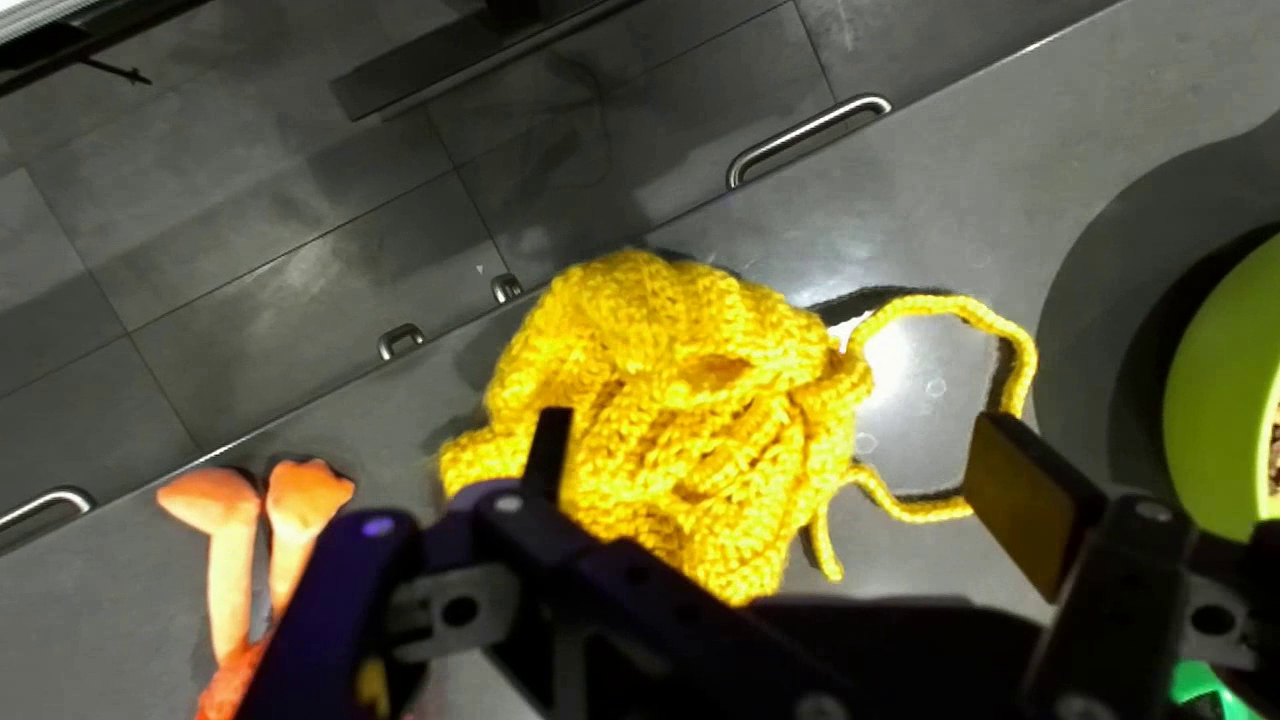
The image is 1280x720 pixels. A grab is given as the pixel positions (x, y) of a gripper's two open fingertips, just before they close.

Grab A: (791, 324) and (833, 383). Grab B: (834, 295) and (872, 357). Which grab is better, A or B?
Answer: B

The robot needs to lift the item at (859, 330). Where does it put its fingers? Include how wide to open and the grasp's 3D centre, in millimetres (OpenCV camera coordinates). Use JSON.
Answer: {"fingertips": [[931, 345], [964, 270]], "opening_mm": 36, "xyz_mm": [135, -24, 324]}

